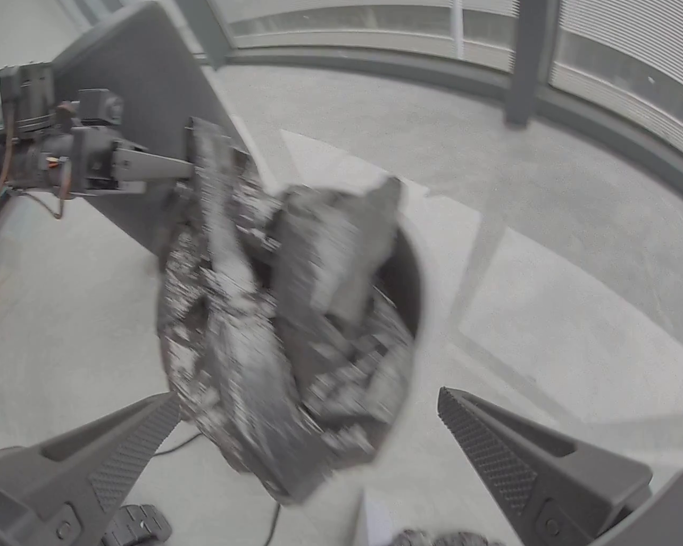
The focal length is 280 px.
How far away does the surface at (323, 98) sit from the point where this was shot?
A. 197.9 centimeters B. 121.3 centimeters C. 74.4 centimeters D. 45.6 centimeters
C. 74.4 centimeters
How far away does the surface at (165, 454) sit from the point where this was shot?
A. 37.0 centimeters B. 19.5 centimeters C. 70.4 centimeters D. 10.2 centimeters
A. 37.0 centimeters
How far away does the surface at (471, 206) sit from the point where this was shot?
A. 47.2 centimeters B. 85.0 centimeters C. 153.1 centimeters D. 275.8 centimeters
A. 47.2 centimeters
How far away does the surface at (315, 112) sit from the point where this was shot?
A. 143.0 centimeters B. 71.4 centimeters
B. 71.4 centimeters
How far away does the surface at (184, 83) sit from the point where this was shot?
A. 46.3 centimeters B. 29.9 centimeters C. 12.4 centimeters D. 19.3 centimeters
B. 29.9 centimeters
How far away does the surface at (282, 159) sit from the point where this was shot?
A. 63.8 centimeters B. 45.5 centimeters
A. 63.8 centimeters
